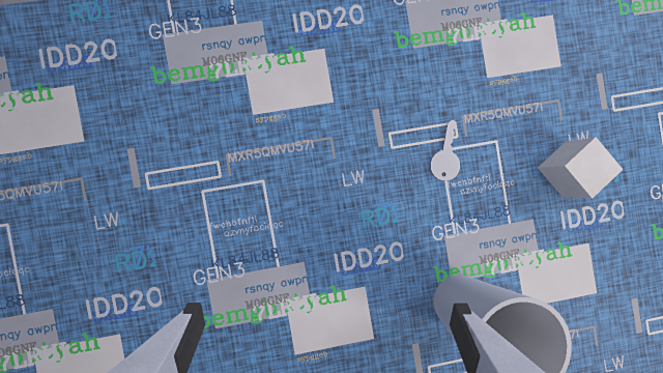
Relative to the camera, the spot at [653, 12] sits at a depth of 34.4 cm.
Relative to the camera, the cube located at [580, 168] sits at a depth of 30.3 cm.
Relative to the camera, the key located at [445, 158] sits at a depth of 32.8 cm.
